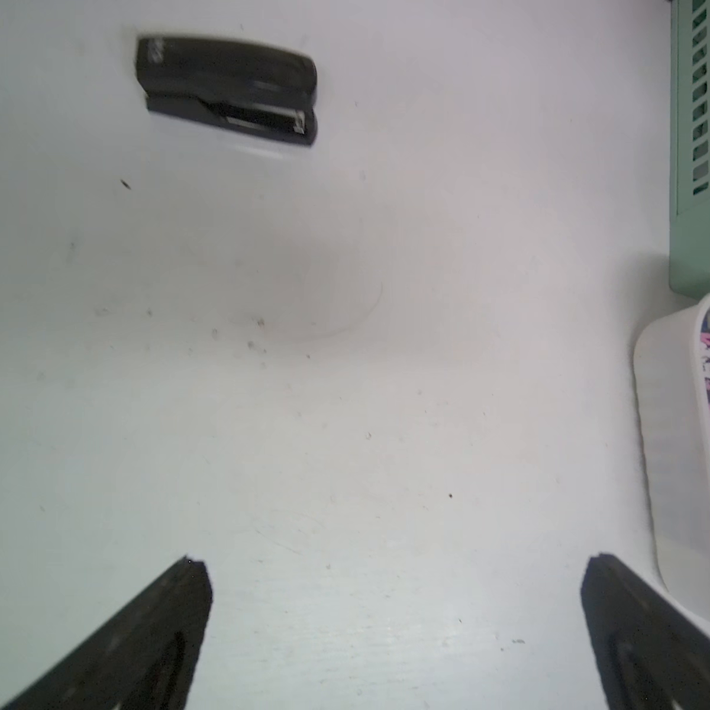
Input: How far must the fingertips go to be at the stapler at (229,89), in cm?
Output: 26.2
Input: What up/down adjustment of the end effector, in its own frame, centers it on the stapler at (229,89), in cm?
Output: 11.1 up
